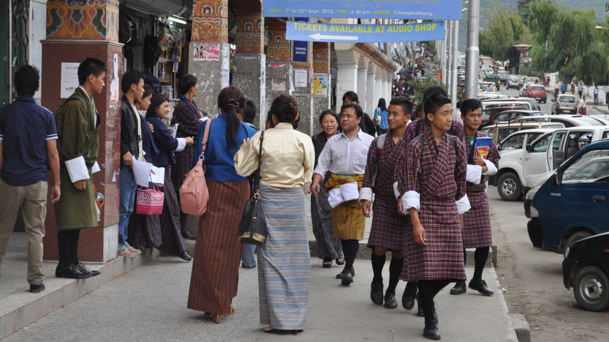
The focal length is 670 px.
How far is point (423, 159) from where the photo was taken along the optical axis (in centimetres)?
499

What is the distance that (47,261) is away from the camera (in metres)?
6.31

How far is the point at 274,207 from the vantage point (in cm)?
500

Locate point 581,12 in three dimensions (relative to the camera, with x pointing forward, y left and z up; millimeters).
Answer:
(62875, -25812, 14841)

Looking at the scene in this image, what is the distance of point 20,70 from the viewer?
518 cm

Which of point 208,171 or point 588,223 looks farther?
point 588,223

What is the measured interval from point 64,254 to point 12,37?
3477mm

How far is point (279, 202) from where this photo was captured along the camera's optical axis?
16.4 feet

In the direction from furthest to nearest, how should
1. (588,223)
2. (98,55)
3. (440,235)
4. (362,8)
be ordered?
(362,8) > (588,223) > (98,55) > (440,235)

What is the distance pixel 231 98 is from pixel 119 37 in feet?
25.1

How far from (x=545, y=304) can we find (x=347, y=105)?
10.6ft

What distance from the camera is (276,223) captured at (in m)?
5.00

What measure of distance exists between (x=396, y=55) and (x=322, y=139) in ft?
128

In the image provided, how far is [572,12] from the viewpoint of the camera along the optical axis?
208 feet

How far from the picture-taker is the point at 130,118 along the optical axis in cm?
672

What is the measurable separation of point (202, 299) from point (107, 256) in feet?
5.23

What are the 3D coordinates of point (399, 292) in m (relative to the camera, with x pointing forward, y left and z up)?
(6.67, -0.94, -1.20)

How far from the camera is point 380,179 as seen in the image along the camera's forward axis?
585cm

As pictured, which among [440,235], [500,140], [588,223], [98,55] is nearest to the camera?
[440,235]

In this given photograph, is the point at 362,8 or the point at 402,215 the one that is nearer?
the point at 402,215

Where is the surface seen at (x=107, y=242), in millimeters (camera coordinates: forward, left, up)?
(6379, 1869, -673)

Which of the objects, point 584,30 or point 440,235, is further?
point 584,30

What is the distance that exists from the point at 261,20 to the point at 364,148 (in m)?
6.88
